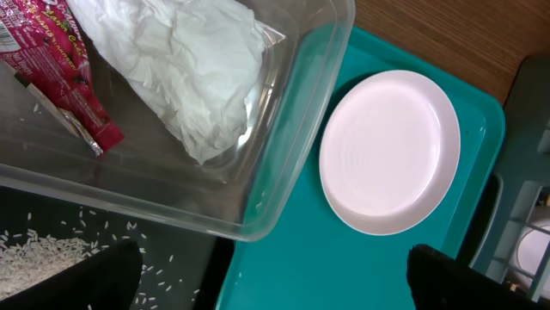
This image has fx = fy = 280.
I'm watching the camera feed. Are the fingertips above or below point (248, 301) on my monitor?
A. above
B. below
A.
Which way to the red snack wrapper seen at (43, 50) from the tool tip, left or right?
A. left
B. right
A.
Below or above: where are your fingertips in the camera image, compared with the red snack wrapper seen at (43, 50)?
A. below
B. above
A.
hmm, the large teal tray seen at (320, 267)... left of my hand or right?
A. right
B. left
A.
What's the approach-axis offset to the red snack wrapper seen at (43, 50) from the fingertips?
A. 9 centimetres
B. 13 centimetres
B.
